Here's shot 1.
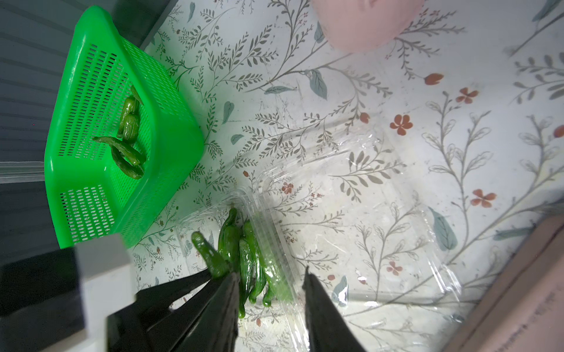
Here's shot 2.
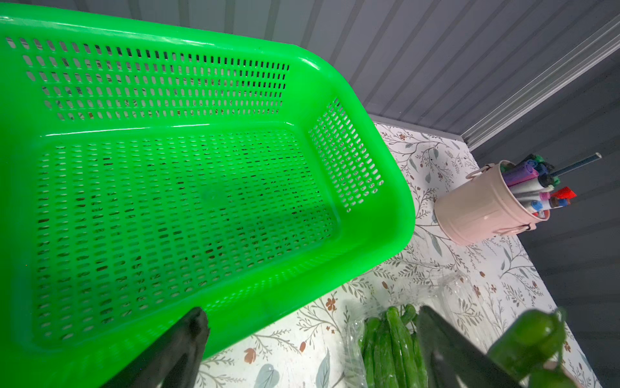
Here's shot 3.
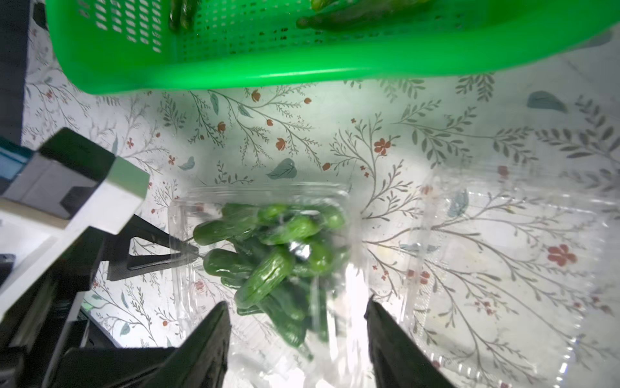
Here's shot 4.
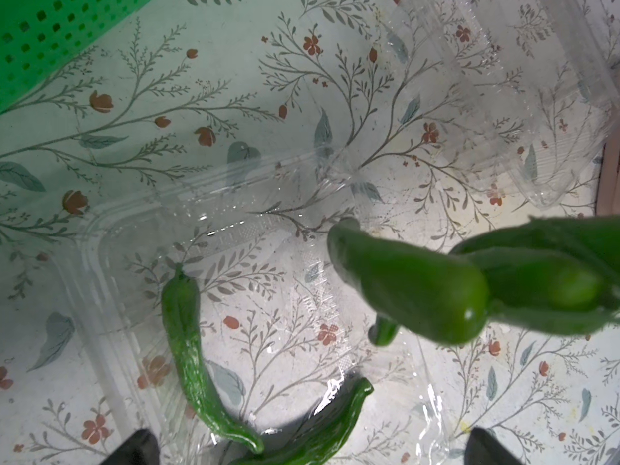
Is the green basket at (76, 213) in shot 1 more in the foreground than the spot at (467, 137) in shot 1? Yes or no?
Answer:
No.
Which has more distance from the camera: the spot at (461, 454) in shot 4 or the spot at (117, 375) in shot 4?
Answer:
The spot at (461, 454) in shot 4.
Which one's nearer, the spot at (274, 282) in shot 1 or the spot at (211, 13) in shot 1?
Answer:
The spot at (274, 282) in shot 1.
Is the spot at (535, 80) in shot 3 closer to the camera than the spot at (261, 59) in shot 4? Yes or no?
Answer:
Yes.
